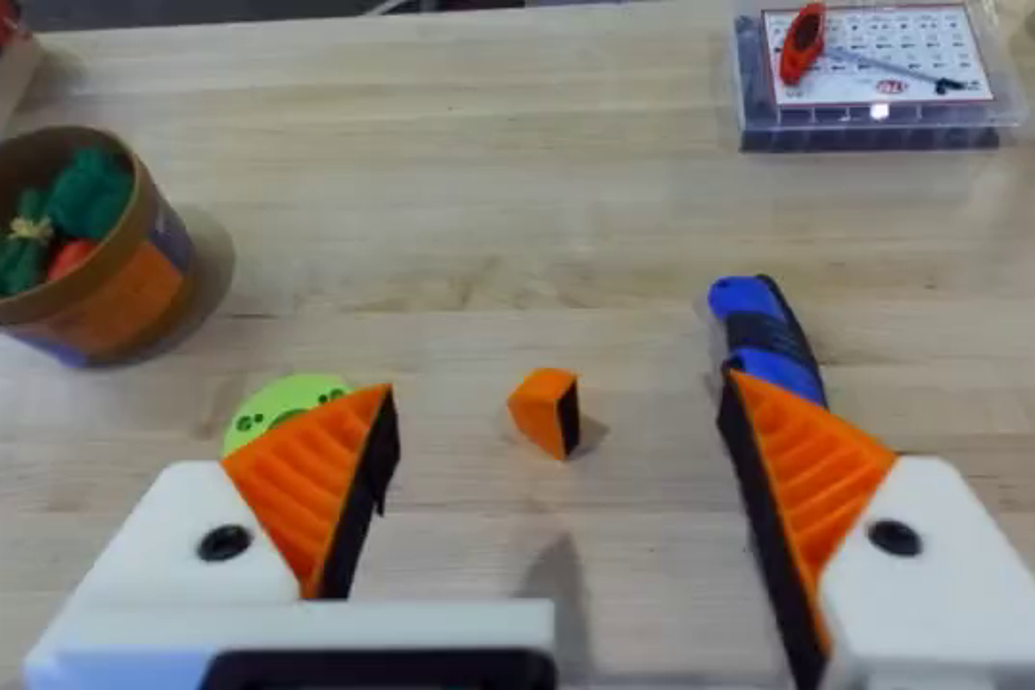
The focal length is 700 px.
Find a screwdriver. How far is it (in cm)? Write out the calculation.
Position in the image: (761, 330)
Opposite edges: (718, 368), (801, 327)
Size in pixels = sqrt((801 - 718)^2 + (368 - 327)^2) = 93 px
Actual size ≈ 5.5 cm
Depth = focal length * actual size / size in pixels = 700 * 5.5 / 93 = 41.4 cm
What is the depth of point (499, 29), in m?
0.612
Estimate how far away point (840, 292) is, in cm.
46.4
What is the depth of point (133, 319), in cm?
44.8
